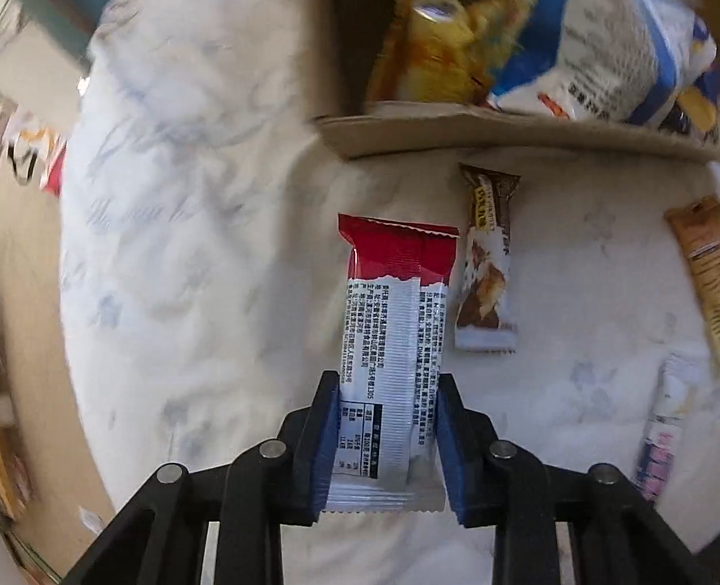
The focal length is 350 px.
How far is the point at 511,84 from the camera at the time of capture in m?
0.111

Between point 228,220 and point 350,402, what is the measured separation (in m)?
0.111

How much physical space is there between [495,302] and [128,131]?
0.260m

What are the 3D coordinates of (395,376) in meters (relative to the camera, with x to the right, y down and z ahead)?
(0.011, 0.026, 0.106)

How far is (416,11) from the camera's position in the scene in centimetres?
10.3

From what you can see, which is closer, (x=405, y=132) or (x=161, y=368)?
(x=405, y=132)

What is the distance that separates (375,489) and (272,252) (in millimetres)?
109

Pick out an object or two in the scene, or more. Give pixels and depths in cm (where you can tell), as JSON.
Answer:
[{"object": "cardboard box", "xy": [497, 141]}, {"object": "small white-and-purple packet", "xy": [661, 431], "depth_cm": 12.7}, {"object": "brown-and-white bar", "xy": [489, 272], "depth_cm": 14.7}, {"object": "orange packet", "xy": [718, 283]}, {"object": "red-and-white snack packet", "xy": [392, 329], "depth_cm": 10.9}]

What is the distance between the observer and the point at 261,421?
0.499ft

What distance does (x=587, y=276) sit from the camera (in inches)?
5.88

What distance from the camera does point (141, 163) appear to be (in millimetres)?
182

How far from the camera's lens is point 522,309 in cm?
15.1

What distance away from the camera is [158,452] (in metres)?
0.155

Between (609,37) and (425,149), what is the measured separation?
10.5 centimetres

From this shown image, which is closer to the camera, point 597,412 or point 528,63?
point 528,63

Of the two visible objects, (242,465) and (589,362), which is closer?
(242,465)

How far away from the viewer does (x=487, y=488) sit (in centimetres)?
6.5

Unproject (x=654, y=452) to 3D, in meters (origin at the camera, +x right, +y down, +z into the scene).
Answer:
(0.158, 0.088, 0.124)
